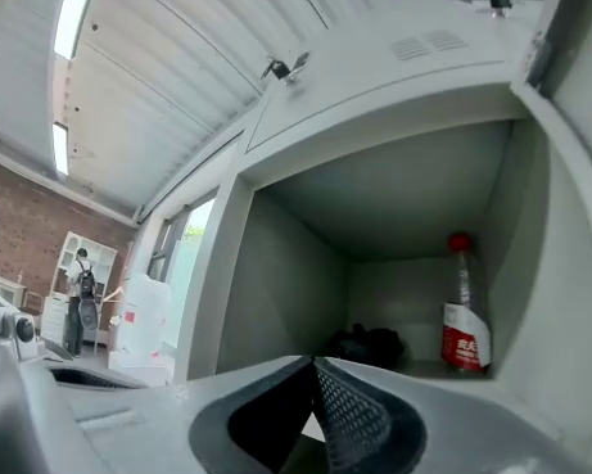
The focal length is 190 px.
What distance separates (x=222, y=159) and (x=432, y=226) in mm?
2027

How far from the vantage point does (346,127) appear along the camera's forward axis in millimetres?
137

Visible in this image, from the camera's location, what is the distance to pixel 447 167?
6.68 inches

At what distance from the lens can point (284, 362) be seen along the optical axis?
0.093 meters

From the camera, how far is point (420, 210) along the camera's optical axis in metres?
0.246

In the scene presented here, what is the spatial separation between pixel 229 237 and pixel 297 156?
97 millimetres

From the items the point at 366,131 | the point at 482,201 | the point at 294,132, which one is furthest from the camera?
the point at 482,201

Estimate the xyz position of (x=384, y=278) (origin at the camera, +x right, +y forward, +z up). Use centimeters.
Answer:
(21.4, 43.1, -9.7)

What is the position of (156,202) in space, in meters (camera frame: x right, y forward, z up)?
(-2.384, 3.014, 0.638)

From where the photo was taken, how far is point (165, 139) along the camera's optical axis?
212.2 centimetres

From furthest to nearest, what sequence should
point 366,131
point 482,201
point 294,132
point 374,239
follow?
1. point 374,239
2. point 482,201
3. point 294,132
4. point 366,131

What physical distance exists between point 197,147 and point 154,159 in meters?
0.826

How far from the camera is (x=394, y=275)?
0.418 meters

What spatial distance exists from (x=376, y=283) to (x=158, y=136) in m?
2.858

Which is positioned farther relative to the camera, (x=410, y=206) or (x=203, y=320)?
(x=410, y=206)

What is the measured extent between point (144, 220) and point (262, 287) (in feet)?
14.552

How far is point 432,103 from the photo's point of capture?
3.92 inches

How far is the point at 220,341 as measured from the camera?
6.03 inches

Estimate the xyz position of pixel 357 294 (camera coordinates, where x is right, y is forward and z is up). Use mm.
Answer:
(153, 453, -143)

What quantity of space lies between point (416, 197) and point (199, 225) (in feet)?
8.328

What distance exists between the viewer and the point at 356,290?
0.460m

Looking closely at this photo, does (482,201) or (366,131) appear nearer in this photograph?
(366,131)

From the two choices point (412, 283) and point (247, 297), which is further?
point (412, 283)
